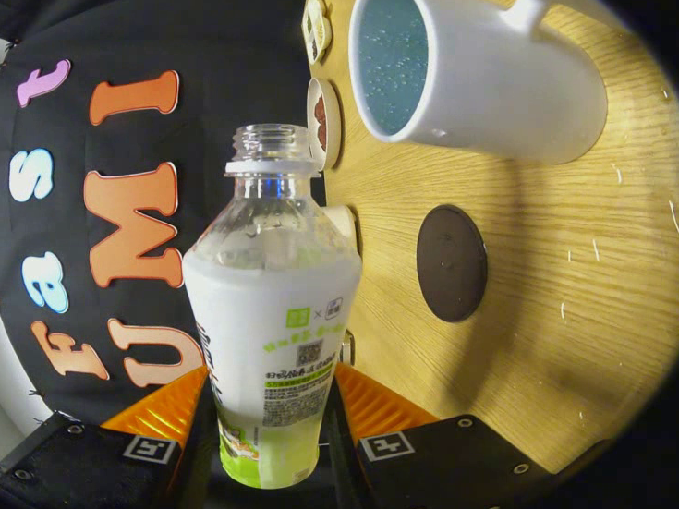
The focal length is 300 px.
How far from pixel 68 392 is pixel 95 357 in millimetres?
331

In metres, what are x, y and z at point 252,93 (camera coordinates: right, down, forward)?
(-0.196, -0.461, 0.634)

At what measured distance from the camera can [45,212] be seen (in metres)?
0.566

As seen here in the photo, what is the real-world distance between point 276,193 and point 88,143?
0.864m

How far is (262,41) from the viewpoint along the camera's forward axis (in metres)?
0.611

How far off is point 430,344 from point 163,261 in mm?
650

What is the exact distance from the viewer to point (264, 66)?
0.627m

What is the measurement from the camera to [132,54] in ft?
1.753

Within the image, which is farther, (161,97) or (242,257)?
(161,97)

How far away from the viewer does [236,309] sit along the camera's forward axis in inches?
3.08

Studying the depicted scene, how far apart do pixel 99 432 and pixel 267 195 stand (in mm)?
106

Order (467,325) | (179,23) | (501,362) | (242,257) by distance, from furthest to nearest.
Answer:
(179,23) → (467,325) → (501,362) → (242,257)

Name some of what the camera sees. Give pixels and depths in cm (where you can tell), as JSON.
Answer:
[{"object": "dark round coaster", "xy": [453, 264], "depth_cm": 23.1}, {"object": "clear bottle", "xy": [271, 297]}, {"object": "wooden table", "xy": [558, 327]}, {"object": "white mug", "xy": [484, 77]}]

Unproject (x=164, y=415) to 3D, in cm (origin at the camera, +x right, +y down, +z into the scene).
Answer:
(-6.0, 7.2, 8.5)

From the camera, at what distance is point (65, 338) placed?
654 mm

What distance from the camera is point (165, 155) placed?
24.21 inches

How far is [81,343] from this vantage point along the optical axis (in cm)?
66.3

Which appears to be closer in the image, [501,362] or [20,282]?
[501,362]
